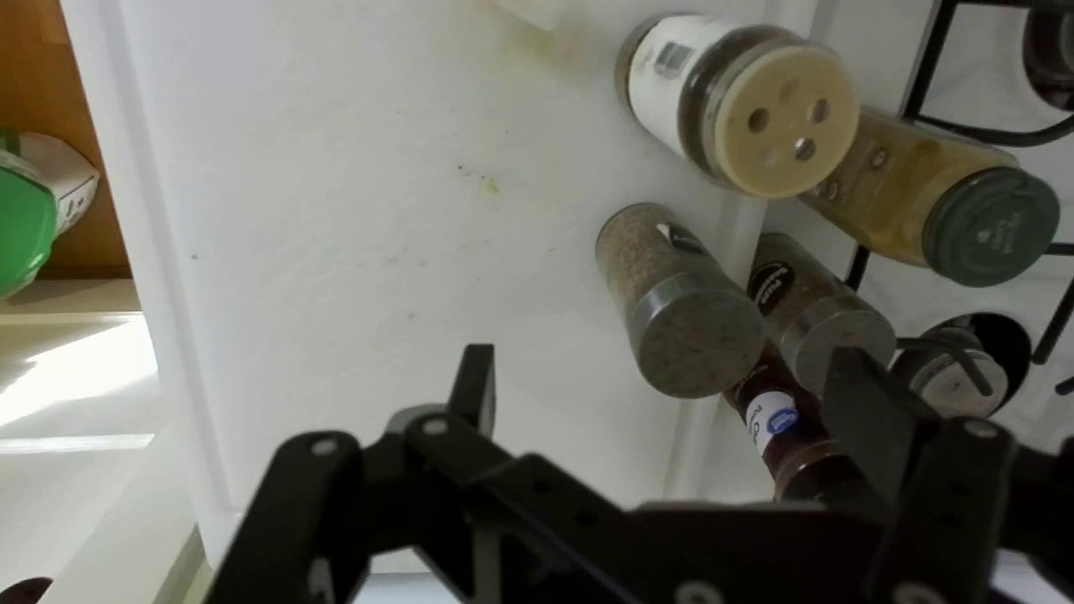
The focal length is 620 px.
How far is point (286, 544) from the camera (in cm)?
8.5
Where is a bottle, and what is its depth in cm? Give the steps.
Position in the image: (930, 195)
Edge pixels: (910, 263), (956, 137)
Span in the image = √((956 − 910)² + (263 − 137)²) = 134 px
Actual span ≈ 4.9 cm
Distance = focal length × actual span ÷ span in the image = 620 × 4.9 ÷ 134 = 22.7 cm
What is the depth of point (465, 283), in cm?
28.9
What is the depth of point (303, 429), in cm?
32.2
